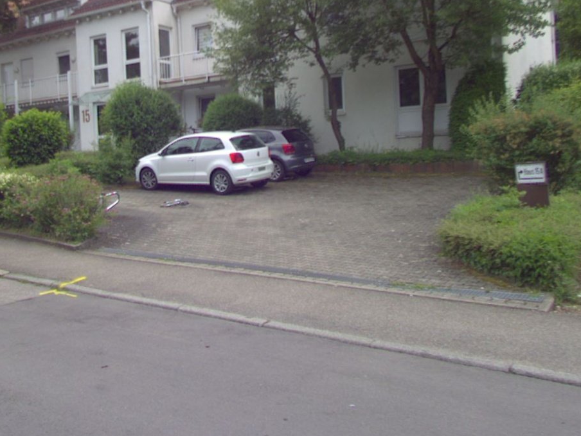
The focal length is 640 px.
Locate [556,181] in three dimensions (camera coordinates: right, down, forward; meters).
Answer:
(2.54, -0.38, 6.90)

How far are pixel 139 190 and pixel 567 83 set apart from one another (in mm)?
6799

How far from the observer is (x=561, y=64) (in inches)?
419

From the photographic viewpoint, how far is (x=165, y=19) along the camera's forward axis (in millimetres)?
25061

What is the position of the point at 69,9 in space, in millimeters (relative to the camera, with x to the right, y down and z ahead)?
(-10029, -9241, 27538)

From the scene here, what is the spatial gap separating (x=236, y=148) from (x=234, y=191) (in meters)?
6.30

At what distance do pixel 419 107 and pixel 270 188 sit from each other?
10135 millimetres

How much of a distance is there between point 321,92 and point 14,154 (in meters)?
12.6

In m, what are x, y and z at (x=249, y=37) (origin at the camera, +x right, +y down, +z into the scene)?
(-1.16, -4.97, 18.01)

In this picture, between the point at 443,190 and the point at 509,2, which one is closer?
the point at 443,190

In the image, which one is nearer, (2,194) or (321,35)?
(2,194)

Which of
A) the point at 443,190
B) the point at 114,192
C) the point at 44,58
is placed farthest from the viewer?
the point at 44,58

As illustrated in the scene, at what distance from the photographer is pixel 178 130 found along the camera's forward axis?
15.8 m

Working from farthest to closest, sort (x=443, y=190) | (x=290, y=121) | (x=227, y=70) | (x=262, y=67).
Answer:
(x=262, y=67) → (x=227, y=70) → (x=290, y=121) → (x=443, y=190)

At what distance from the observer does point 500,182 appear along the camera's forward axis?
24.3 ft

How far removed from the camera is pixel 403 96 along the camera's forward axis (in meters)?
20.0

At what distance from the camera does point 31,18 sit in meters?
28.7

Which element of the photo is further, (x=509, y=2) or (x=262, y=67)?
(x=262, y=67)

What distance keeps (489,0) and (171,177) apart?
1016cm

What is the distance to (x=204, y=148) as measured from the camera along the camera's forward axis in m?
15.7

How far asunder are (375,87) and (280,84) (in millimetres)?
3673

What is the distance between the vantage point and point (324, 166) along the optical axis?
38.7 ft

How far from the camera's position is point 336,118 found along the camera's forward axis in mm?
18932
